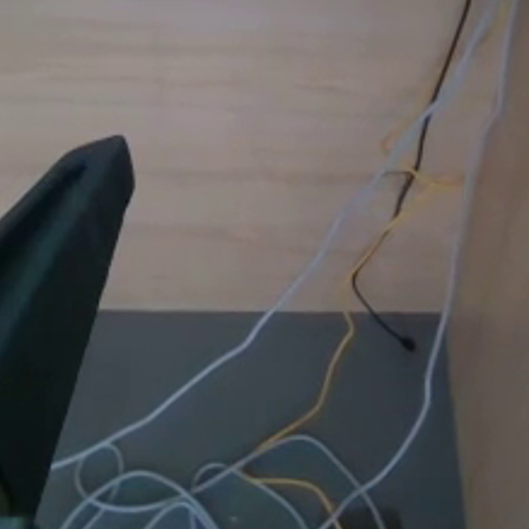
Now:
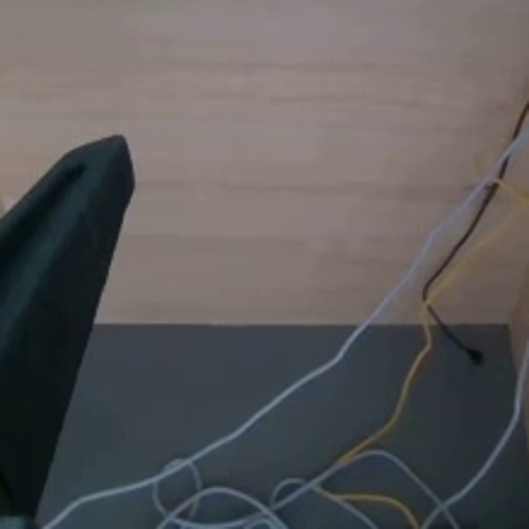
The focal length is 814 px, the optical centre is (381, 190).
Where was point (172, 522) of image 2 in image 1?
[91, 505]
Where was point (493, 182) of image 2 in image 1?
[410, 167]
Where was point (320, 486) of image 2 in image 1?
[241, 470]
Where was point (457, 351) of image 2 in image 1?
[389, 338]
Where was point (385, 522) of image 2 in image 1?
[303, 506]
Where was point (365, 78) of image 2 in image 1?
[271, 61]
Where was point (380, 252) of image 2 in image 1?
[305, 237]
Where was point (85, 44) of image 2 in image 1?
out of view
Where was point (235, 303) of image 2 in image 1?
[166, 288]
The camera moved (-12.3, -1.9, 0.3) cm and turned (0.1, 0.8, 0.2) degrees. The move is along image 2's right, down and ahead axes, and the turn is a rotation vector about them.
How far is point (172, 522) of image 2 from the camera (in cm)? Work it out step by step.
Match in image 1: (91, 505)
Lens distortion: small
With the camera's turn undone = (91, 505) rotated by (-0.1, -0.8, -0.2) degrees = (79, 509)
Parallax in x = 79 − 172 = -93 px
Pixels from centre = 79 − 381 = -302 px
Depth = (focal length × move right − pixels from centre × move ahead) / parallax = (814 × (-12.3) − (-302) × 0.3) / (-93) = (-10012.2 − (-90.6)) / (-93) = -9921.6 / (-93) = 106.7 cm
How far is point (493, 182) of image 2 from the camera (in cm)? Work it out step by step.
Match in image 1: (410, 167)
Lens distortion: small
With the camera's turn undone = (410, 167) rotated by (-0.1, -0.8, -0.2) degrees = (399, 168)
Parallax in x = 399 − 493 = -94 px
Pixels from centre = 399 − 381 = 18 px
Depth = (focal length × move right − pixels from centre × move ahead) / parallax = (814 × (-12.3) − 18 × 0.3) / (-94) = (-10012.2 − 5.4) / (-94) = -10017.6 / (-94) = 106.6 cm
